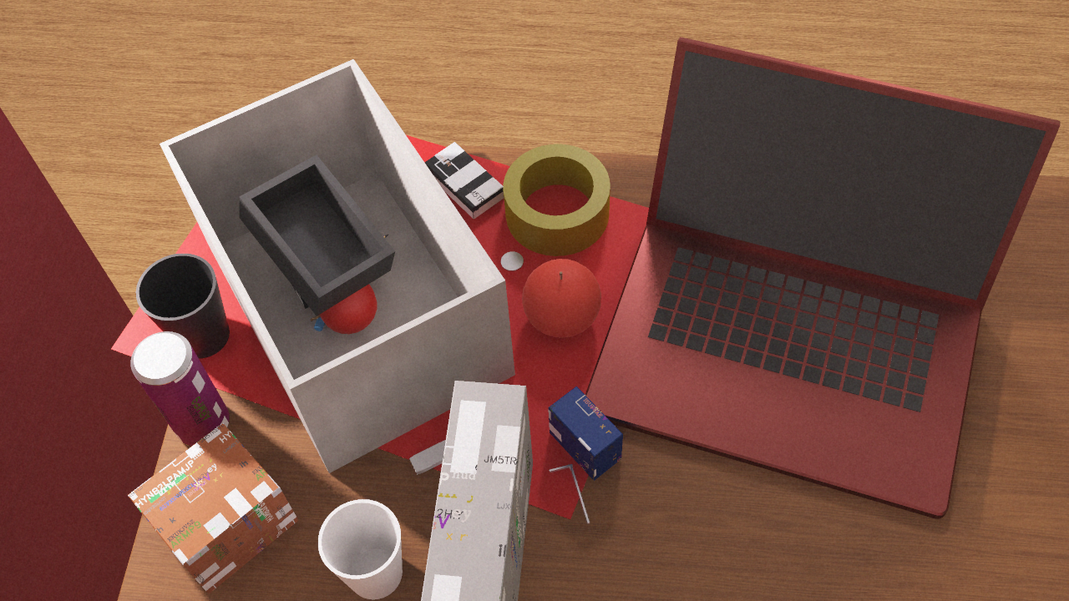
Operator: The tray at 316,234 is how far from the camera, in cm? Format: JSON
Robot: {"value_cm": 112.6}
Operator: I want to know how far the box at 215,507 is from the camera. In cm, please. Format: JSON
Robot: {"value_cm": 98.3}
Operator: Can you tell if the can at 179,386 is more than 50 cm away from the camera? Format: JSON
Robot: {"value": true}
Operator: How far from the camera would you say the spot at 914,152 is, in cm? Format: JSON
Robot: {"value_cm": 106.0}
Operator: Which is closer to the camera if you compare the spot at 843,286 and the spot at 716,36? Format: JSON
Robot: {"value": "spot at 843,286"}
